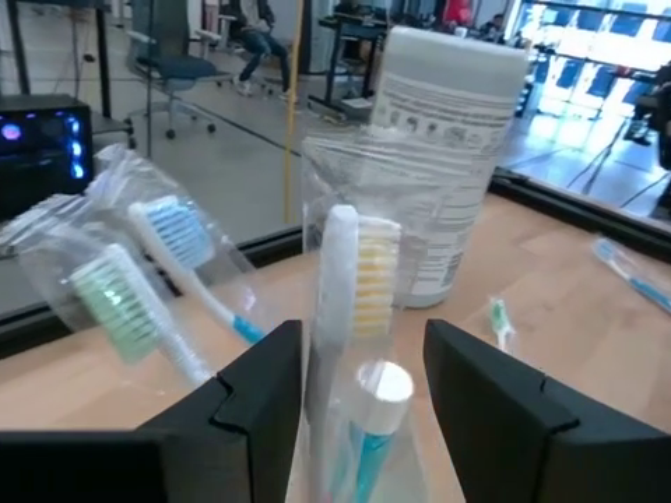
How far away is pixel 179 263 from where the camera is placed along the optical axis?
5.83 inches

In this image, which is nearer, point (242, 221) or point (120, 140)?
point (242, 221)

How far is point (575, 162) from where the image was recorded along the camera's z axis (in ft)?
13.19

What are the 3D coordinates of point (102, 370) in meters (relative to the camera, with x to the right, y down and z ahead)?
(-0.145, 0.074, 0.274)

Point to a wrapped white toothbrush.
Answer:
(337, 308)

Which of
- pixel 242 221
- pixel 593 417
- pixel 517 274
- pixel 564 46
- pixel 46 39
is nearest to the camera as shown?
pixel 593 417

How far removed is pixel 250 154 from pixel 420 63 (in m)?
3.05

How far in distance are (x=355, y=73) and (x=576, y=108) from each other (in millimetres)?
2360

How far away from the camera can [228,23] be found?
14.895 feet

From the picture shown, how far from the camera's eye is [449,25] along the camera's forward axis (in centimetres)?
454.9

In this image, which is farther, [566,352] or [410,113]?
[566,352]

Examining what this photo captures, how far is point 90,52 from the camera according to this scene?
279.9 centimetres

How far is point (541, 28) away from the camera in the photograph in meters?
4.67

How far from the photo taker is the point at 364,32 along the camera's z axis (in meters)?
4.22

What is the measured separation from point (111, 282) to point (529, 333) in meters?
0.36

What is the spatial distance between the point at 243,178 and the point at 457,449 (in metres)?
2.83

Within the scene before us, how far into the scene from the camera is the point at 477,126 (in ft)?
1.05

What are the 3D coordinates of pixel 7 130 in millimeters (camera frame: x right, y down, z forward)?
(-1387, -512, 1853)
